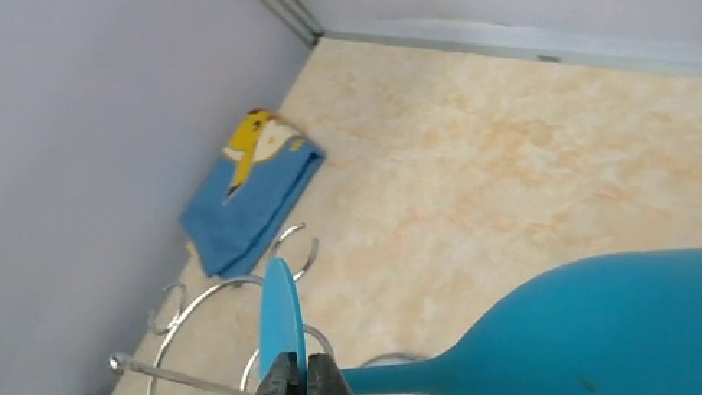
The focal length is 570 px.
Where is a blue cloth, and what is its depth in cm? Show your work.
Location: (238, 211)
Opposite edges: (202, 264), (292, 128)
Apparent span = √((292 − 202)² + (264 − 128)²) = 163 px
Actual span ≈ 23.4 cm
Depth = focal length × actual span / apparent span = 570 × 23.4 / 163 = 81.8 cm
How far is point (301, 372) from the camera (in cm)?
12.6
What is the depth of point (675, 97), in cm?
48.7
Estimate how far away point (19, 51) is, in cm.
72.9
